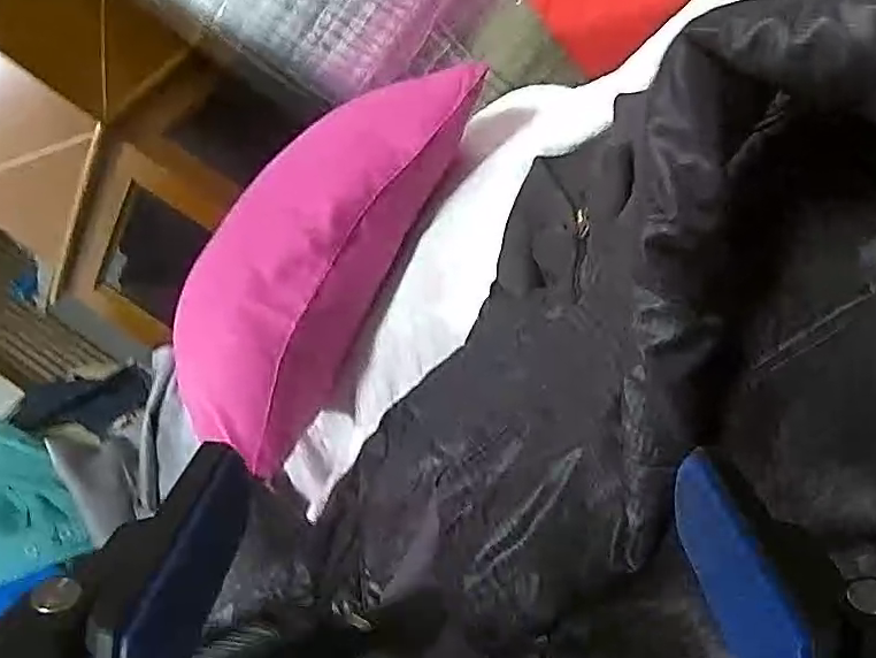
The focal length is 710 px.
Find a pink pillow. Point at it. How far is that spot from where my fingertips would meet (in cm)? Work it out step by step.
Where the fingertips would meet: pixel (458, 451), depth ≈ 12.9 cm
Pink pillow: pixel (279, 293), depth ≈ 53.3 cm
Forward = object depth - fingertip depth = 53.3 - 12.9 = 40.4 cm
Right of the fingertips ≈ -13.3 cm
Down from the fingertips ≈ -0.8 cm
Straight-line distance = √(forward² + right² + down²) = √(40.4² + (-13.3)² + (-0.8)²) = 42.5 cm
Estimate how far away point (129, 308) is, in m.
1.148
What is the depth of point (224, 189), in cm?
97.4
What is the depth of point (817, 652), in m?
0.064
